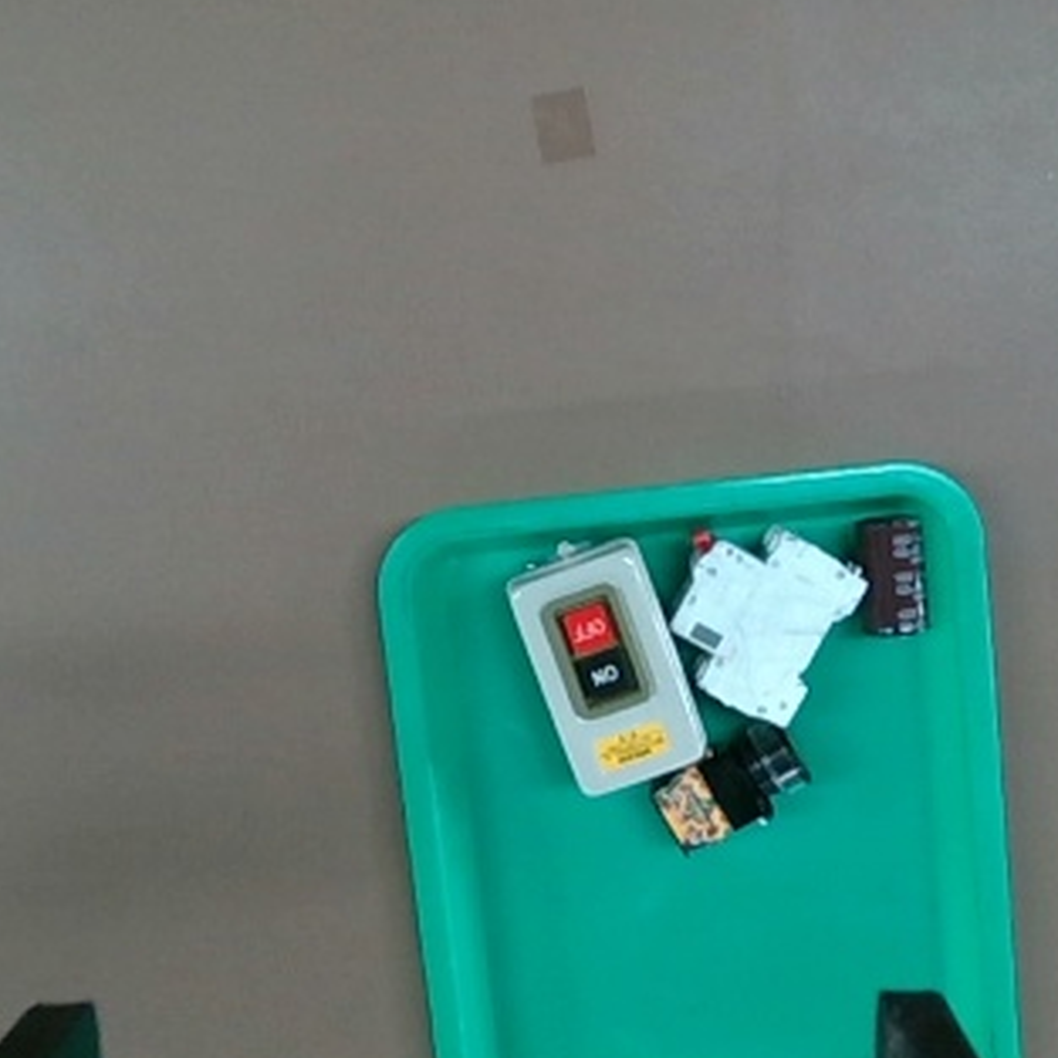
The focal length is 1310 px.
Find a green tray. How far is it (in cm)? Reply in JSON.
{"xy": [654, 1019], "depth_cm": 61.9}
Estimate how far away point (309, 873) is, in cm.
61.1
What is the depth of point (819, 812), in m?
0.606
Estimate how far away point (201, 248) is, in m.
0.576
